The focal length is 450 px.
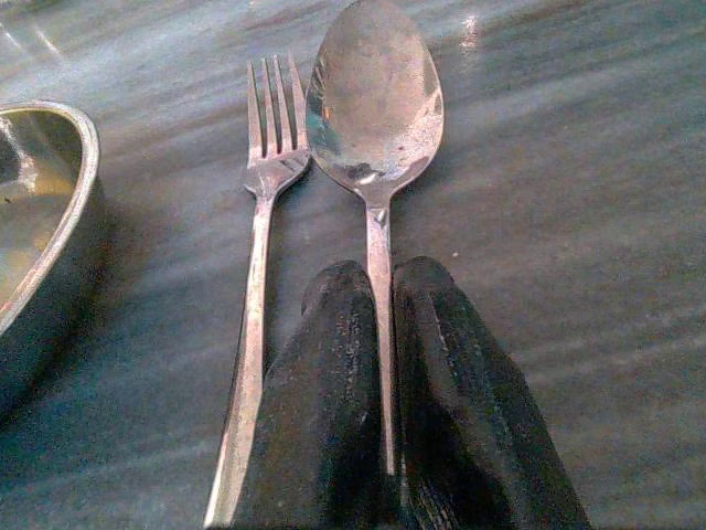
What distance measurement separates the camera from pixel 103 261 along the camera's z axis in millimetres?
135

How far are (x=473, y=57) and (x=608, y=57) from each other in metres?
0.041

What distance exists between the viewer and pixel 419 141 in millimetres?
126

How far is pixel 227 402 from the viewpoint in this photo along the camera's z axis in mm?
101

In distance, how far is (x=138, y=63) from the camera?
0.240m

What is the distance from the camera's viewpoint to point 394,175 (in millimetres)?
123

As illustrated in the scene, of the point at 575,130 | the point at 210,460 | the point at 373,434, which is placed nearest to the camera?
the point at 373,434

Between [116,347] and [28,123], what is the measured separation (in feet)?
0.319

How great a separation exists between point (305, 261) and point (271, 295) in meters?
0.013

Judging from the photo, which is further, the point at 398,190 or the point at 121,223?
the point at 121,223

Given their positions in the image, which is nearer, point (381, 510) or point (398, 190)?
point (381, 510)

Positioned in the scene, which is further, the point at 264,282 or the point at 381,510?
the point at 264,282

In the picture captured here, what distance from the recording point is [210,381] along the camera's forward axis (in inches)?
4.20

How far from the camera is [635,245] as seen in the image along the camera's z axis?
9.6cm

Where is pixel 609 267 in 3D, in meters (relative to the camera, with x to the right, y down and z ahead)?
(0.055, 0.003, 0.095)

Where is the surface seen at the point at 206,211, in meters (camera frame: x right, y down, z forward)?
(-0.048, -0.014, 0.144)

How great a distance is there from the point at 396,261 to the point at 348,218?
0.021 m

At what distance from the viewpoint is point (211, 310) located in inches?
4.70

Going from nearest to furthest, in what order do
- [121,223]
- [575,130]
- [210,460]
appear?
[210,460] < [575,130] < [121,223]

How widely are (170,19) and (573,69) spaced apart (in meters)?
0.235

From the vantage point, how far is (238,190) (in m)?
0.145

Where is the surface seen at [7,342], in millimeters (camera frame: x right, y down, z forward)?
(-77, 19, 97)

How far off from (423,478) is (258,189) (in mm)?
96
